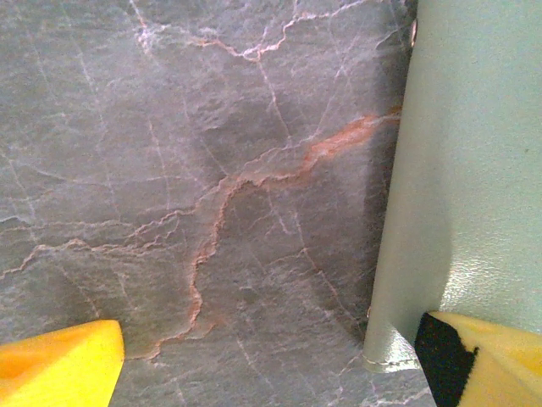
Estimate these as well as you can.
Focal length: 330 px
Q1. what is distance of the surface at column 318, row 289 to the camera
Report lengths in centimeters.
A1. The camera is 9.6 centimeters from the surface at column 318, row 289.

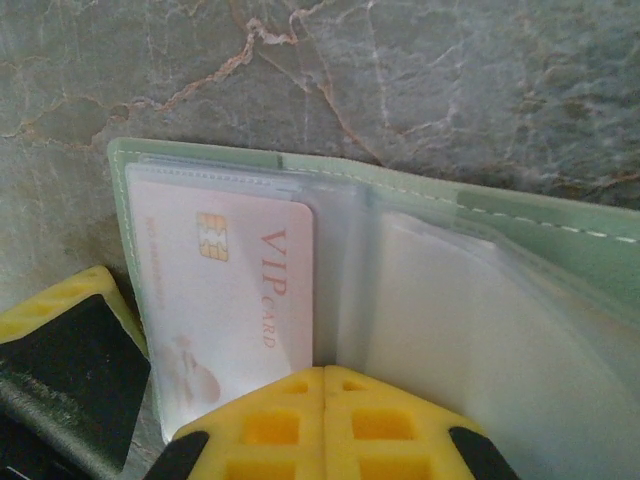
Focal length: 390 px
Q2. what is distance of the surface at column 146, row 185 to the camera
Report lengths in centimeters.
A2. The camera is 11.2 centimeters from the surface at column 146, row 185.

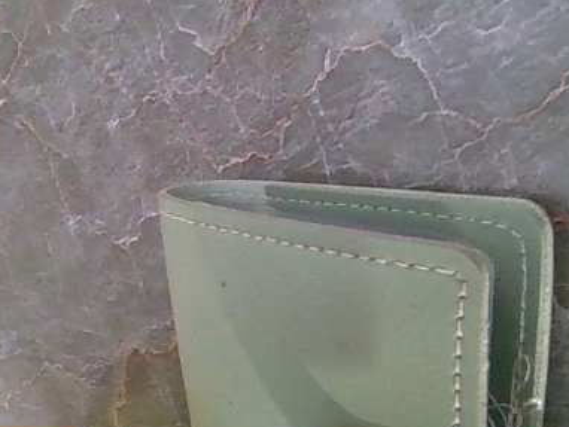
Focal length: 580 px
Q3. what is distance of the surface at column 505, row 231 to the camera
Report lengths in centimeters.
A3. The camera is 8.8 centimeters from the surface at column 505, row 231.

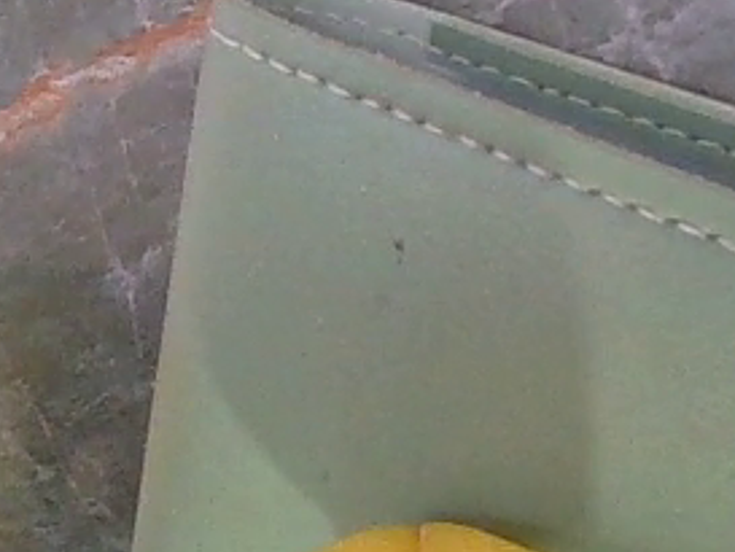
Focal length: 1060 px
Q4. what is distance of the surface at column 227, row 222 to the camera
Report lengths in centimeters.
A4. The camera is 10.0 centimeters from the surface at column 227, row 222.

